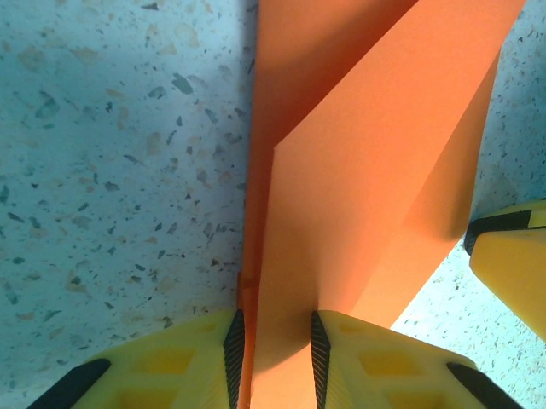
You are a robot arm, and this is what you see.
Judging by eye, the spot at pixel (x=160, y=249) is 83 mm from the camera.
Judging by eye, the spot at pixel (x=514, y=320) is 179 mm from the camera.
Judging by eye, the spot at pixel (x=219, y=257) is 91 mm from the camera.
Judging by eye, the spot at pixel (x=255, y=175) is 85 mm from the camera.
Judging by eye, the spot at pixel (x=23, y=85) is 63 mm from the camera.
Judging by eye, the spot at pixel (x=363, y=352) is 68 mm from the camera.
